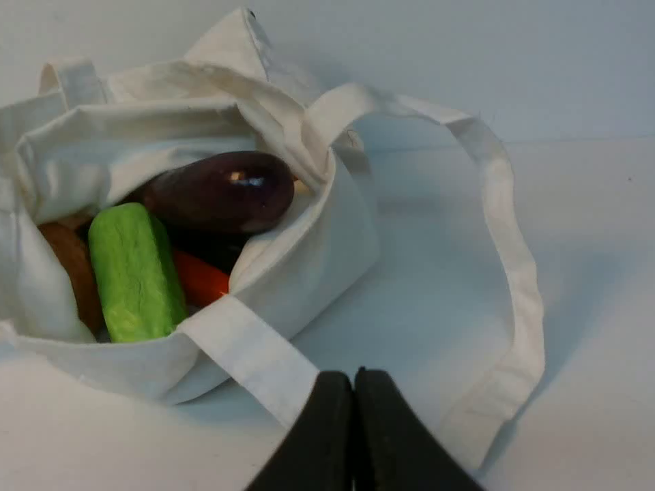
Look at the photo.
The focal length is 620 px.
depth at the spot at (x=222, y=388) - 29.3 centimeters
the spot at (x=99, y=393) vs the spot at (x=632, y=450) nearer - the spot at (x=632, y=450)
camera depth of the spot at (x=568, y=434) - 9.2 centimeters
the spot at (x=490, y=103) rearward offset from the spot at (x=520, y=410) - 20.2 centimeters
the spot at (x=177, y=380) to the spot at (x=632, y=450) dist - 20.5 centimeters
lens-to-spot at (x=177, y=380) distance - 26.1 centimeters
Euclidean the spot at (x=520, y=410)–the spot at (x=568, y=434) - 19.1 centimeters
